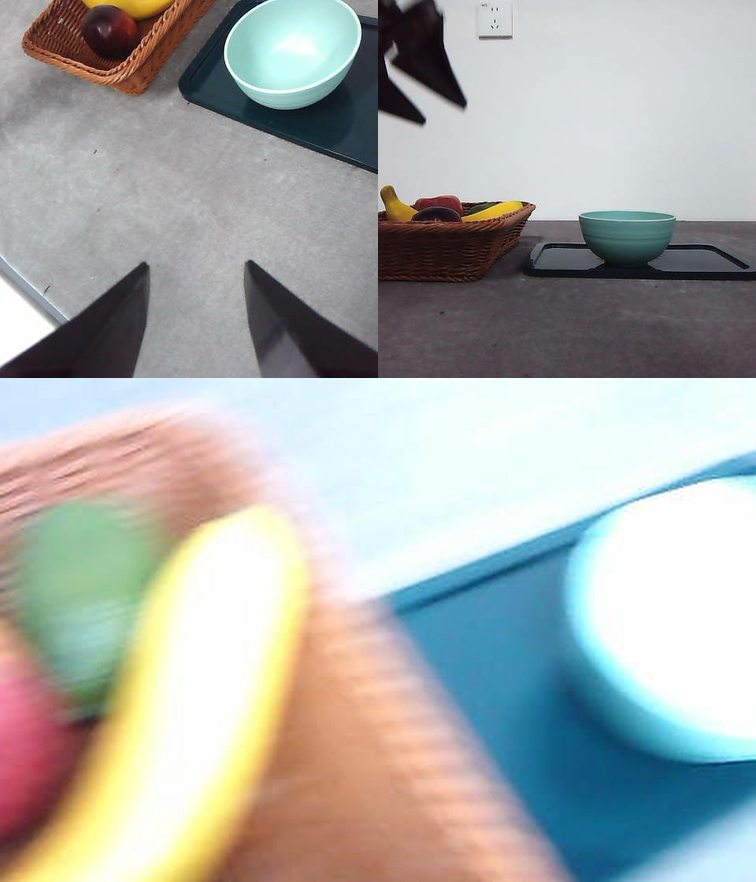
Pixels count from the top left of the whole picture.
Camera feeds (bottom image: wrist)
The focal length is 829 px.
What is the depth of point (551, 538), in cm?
39.8
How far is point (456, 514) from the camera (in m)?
0.401
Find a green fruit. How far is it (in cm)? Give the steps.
Pixel: (83, 585)
Endpoints: (42, 665), (109, 499)
Span in the image = √((109 − 42)² + (665 − 499)²) = 179 px
Actual span ≈ 6.4 cm
Depth = focal length × actual span ÷ span in the image = 829 × 6.4 ÷ 179 = 29.6 cm
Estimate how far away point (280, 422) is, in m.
0.413
